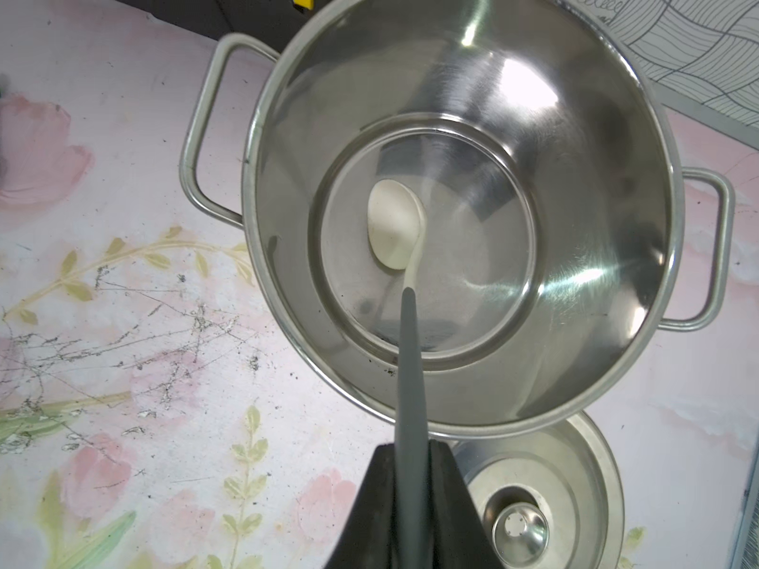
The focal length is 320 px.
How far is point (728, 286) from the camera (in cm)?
38.9
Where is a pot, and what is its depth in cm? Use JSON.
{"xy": [486, 101], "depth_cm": 30.4}
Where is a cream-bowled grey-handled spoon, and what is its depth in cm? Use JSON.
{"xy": [395, 206], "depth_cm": 27.9}
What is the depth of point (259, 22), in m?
0.288
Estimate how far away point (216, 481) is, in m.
0.319
